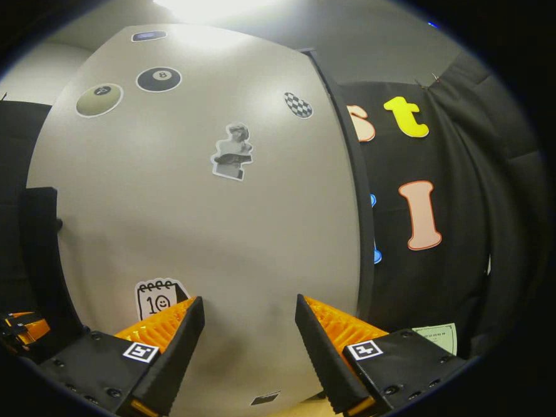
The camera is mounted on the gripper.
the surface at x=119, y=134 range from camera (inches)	4.2
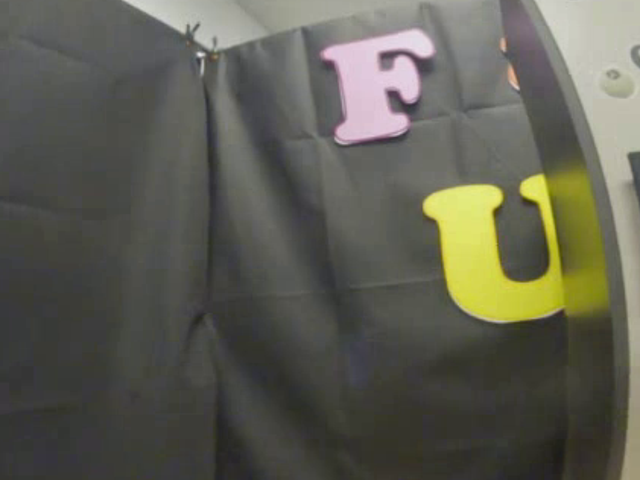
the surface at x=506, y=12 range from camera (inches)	26.8
